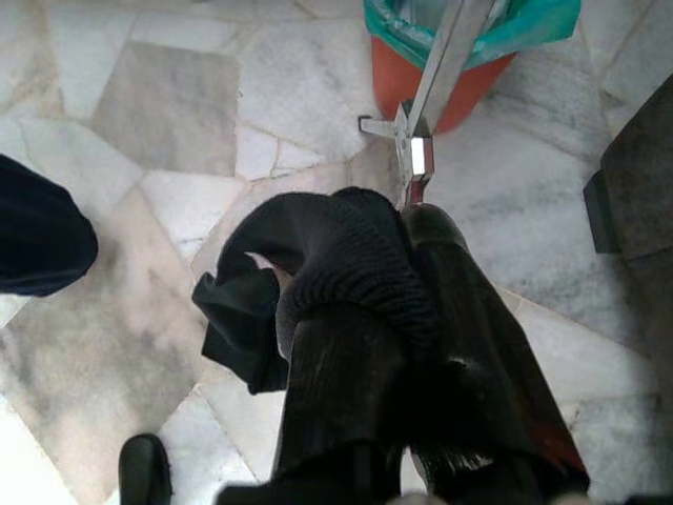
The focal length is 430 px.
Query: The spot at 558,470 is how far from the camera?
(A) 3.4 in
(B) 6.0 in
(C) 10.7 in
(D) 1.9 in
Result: A
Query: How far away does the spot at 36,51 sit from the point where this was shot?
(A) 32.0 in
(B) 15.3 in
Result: A
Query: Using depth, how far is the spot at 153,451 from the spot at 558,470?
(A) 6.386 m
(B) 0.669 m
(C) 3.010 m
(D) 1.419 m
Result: B
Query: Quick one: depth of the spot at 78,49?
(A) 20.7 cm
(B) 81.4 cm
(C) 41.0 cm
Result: B
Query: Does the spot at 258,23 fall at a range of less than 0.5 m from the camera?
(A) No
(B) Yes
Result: A
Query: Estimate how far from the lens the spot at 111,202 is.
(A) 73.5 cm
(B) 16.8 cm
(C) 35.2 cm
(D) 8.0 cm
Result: A
